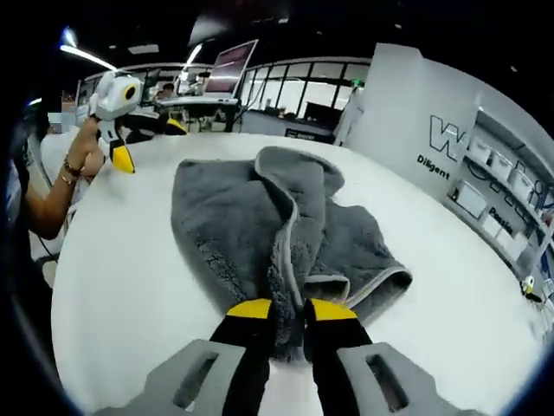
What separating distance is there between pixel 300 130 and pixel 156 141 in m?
2.118

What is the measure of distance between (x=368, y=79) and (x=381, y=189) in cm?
270.4

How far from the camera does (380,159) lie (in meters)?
2.354

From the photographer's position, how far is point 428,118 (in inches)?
65.36

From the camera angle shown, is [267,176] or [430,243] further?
[430,243]

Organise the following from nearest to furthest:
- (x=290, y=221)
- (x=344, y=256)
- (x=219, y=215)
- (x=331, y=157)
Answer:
(x=290, y=221) → (x=219, y=215) → (x=344, y=256) → (x=331, y=157)

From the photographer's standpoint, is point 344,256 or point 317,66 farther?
point 317,66

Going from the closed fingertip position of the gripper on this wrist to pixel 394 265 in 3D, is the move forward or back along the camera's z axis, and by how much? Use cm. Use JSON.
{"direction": "forward", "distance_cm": 4.0}

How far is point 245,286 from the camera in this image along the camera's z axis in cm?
10.9

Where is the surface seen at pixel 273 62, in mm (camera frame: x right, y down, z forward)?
(-448, -4745, 4182)

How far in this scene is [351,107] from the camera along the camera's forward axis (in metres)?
2.150

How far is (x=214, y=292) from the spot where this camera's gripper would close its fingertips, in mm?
69

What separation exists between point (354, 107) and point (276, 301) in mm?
2768

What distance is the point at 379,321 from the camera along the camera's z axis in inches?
5.30

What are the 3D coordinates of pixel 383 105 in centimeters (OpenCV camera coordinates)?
(139.5, -161.9, 204.9)

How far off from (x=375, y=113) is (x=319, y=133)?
3.020 ft

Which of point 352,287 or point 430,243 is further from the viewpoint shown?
point 430,243

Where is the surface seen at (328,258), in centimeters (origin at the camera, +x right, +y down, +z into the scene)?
(3.7, 3.9, 16.1)

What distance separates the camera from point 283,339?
3.53 inches

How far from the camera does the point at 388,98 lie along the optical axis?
6.413 feet

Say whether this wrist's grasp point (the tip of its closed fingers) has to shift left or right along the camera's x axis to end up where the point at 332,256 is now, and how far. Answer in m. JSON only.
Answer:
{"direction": "right", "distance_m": 0.031}

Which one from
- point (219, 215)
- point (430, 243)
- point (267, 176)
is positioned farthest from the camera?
point (430, 243)

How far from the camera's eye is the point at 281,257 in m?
0.103

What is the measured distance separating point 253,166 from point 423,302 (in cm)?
33.1

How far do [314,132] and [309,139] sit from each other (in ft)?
0.420

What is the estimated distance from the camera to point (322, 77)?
3308 millimetres

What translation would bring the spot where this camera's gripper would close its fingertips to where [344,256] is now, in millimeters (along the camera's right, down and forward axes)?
(45, -15, 42)
